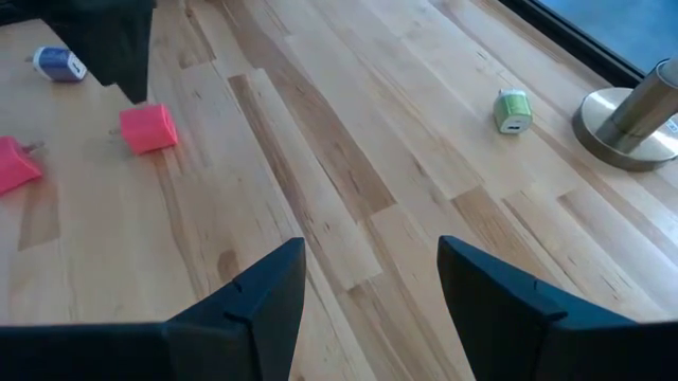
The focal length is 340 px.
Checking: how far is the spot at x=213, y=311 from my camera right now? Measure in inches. 2.4 inches
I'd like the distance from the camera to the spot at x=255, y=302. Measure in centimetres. 6.5 centimetres
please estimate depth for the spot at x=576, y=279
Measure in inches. 11.0 inches
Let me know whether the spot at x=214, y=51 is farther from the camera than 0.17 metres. yep
